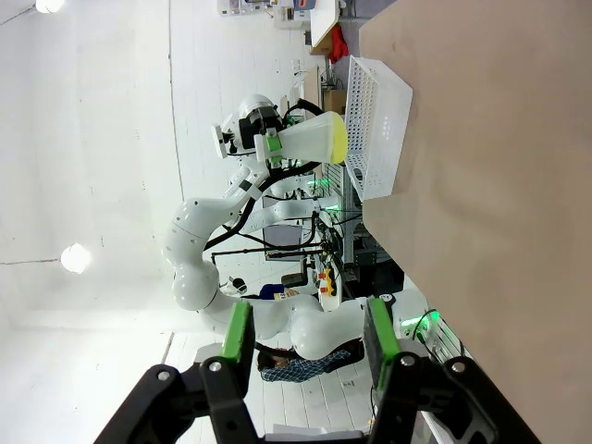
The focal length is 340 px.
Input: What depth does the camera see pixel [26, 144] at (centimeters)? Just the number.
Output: 345.7
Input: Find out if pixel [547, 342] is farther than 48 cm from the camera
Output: No.
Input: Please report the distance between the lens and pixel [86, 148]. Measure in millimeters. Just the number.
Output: 3766
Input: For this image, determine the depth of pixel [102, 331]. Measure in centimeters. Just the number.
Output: 342.7
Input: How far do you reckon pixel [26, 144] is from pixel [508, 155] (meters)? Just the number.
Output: 5.218
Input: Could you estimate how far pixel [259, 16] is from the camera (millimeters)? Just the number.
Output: 3739
